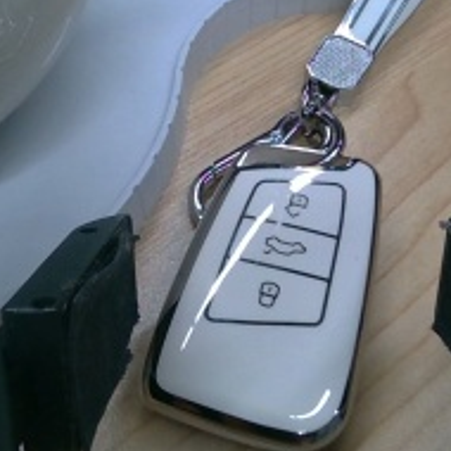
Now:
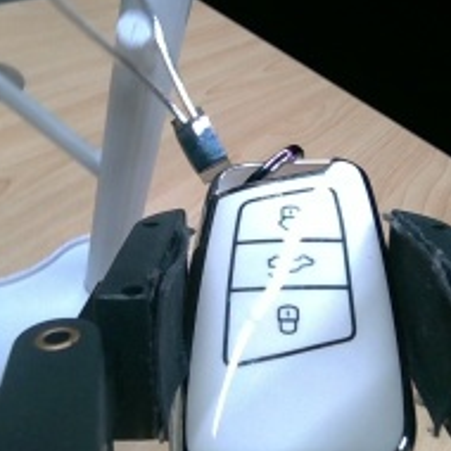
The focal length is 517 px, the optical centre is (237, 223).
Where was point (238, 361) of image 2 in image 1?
moved
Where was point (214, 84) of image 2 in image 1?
out of view
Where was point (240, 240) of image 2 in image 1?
moved
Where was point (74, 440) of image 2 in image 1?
on the gripper
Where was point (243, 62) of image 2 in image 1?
out of view
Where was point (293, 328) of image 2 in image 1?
moved
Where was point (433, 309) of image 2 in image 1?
on the gripper
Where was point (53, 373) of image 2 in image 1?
on the gripper
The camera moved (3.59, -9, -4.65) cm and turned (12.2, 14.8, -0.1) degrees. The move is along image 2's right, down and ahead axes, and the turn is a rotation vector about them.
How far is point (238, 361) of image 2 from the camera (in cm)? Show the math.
Match in image 1: it moved, so can't triangulate
Depth ≈ 8.2 cm
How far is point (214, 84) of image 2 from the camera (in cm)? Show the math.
Match in image 1: out of view, so can't triangulate
Depth ≈ 41.0 cm
